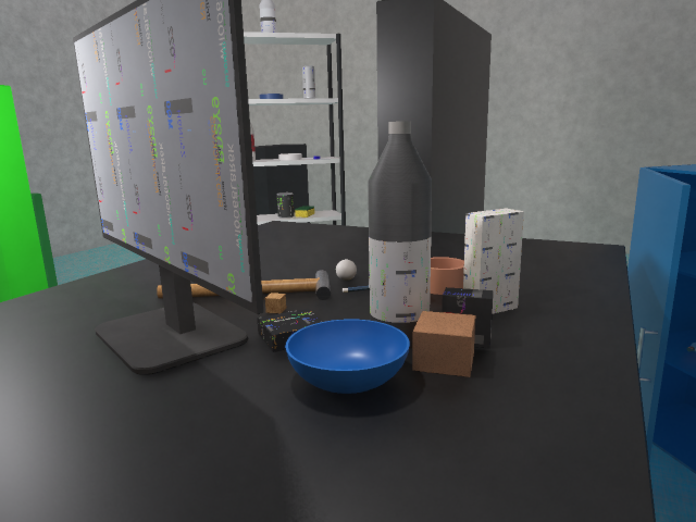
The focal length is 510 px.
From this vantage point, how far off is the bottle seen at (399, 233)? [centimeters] approx. 67.2 centimetres
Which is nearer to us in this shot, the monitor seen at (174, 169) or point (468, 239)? the monitor seen at (174, 169)
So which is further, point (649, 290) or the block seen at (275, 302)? point (649, 290)
